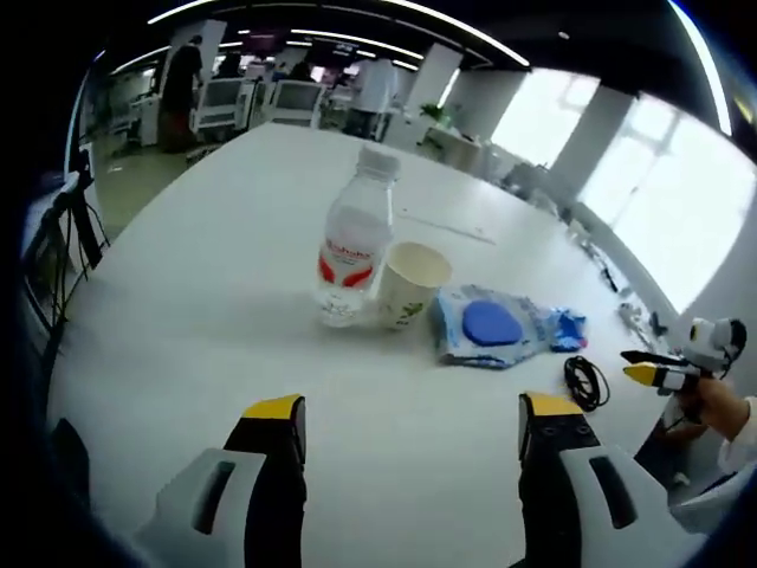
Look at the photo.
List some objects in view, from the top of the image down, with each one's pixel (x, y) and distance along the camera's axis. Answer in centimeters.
white office chair: [292, 102], 167.6 cm
green potted plant: [435, 113], 278.2 cm
clear plastic water bottle: [358, 225], 17.6 cm
white paper cup: [413, 273], 28.0 cm
blue wet wipes pack: [476, 326], 32.0 cm
black coiled cable: [581, 375], 35.0 cm

